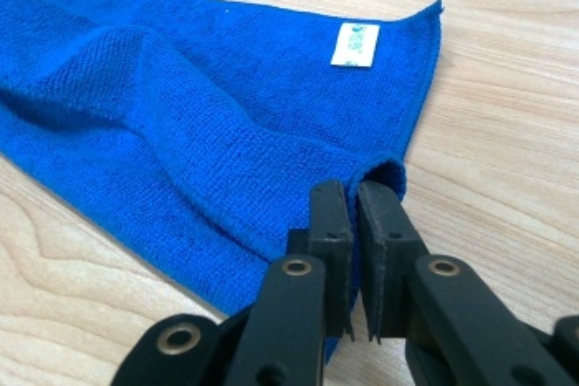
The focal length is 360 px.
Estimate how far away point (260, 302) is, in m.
0.060
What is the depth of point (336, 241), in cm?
7.4
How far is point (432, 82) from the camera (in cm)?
17.3
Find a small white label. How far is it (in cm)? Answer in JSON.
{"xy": [356, 45], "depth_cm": 18.5}
